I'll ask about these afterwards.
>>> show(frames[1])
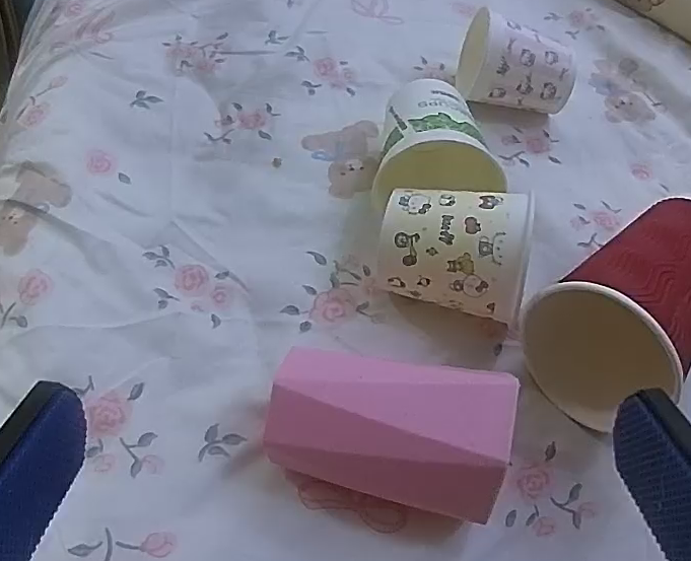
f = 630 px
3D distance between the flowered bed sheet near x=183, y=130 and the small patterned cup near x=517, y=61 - 22.6 cm.
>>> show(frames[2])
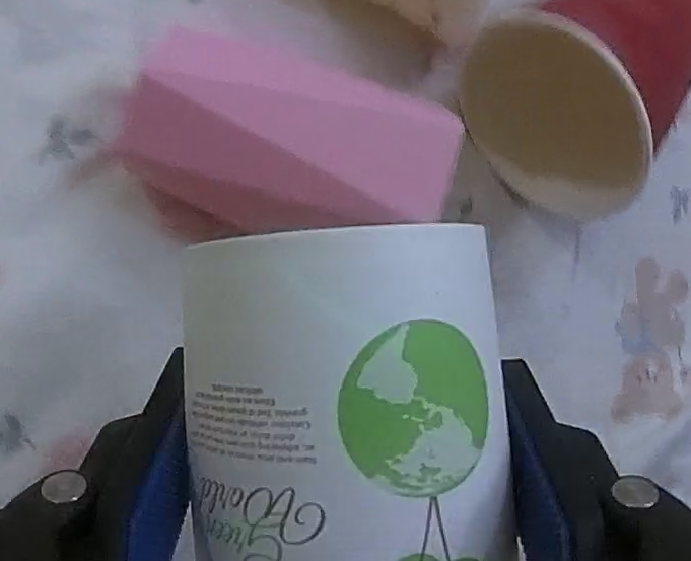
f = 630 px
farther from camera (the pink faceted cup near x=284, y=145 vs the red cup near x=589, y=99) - The red cup.
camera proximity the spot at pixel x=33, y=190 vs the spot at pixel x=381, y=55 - The spot at pixel x=33, y=190.
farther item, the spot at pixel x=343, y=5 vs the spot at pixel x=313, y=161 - The spot at pixel x=343, y=5.
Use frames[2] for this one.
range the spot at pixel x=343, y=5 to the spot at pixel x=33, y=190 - 14.1 cm.
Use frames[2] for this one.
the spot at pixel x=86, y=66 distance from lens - 20.2 cm.
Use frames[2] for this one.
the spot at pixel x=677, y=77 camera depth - 21.2 cm.
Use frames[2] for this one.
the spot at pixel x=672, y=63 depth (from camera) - 21.0 cm.
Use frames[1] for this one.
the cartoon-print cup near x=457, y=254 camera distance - 28.7 cm.
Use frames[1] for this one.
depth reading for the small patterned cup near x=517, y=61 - 38.8 cm.
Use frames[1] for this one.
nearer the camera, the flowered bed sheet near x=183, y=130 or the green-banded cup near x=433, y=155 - The green-banded cup.
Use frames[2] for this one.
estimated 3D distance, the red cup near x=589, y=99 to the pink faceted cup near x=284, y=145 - 11.0 cm.
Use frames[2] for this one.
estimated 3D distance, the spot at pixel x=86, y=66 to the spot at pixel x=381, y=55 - 11.7 cm.
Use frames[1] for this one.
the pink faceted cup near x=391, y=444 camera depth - 23.4 cm.
